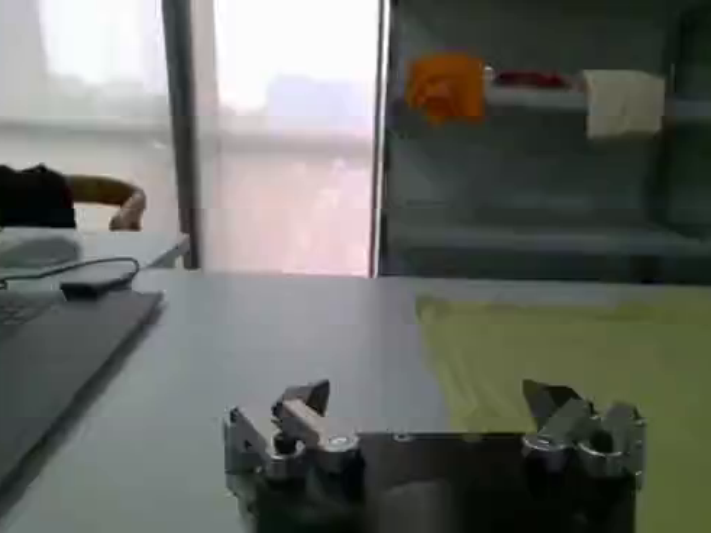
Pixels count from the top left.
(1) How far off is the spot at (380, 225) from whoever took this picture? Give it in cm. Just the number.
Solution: 111.9
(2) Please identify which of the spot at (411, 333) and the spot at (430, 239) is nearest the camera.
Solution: spot at (411, 333)
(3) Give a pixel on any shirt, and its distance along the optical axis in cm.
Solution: (659, 377), 42.9cm
